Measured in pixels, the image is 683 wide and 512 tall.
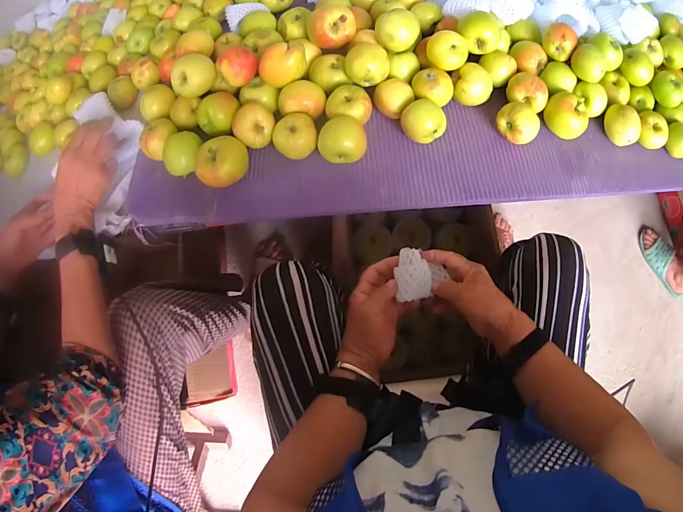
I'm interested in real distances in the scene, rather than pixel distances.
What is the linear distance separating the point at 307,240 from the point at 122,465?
0.643 m

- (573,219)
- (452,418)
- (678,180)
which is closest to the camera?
(452,418)

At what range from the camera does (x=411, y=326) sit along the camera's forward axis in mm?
801

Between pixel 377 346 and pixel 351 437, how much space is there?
0.108 m

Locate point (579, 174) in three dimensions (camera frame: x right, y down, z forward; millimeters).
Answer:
(353, -118, 473)

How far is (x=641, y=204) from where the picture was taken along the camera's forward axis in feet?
2.938

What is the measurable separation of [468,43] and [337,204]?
0.983 feet

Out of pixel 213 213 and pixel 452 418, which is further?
pixel 213 213

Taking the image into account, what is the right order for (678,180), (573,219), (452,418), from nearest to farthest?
1. (452,418)
2. (678,180)
3. (573,219)

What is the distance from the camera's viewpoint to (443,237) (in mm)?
793

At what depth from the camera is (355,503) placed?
225mm

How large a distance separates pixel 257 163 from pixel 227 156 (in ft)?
0.198

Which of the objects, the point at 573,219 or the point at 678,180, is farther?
the point at 573,219

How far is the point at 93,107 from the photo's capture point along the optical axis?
18.60 inches

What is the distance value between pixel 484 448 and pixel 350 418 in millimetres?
142

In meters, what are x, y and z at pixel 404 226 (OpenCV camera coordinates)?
(0.138, -0.063, 0.813)

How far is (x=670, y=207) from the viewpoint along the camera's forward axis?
2.667 ft

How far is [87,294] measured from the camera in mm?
371

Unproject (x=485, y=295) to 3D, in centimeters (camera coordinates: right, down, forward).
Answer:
(16.7, 4.8, 41.8)

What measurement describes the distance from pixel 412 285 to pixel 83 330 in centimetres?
38.8

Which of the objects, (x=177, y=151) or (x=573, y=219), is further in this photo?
(x=573, y=219)

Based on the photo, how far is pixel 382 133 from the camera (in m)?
0.508

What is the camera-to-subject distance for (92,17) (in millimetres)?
674
